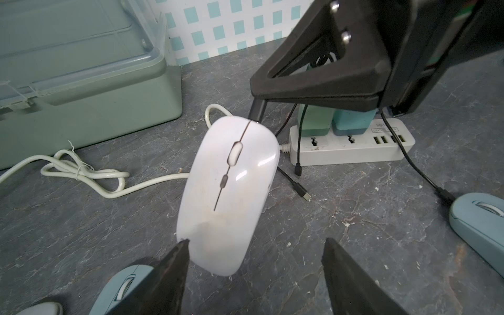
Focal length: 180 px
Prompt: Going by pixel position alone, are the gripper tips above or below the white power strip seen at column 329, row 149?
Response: below

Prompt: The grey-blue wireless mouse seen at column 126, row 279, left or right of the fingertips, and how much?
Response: 12.7 centimeters left

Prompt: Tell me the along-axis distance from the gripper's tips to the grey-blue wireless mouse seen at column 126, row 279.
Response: 4.0 centimeters

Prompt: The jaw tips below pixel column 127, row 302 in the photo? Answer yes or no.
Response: no

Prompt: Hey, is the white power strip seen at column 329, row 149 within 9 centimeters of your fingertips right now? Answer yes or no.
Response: no

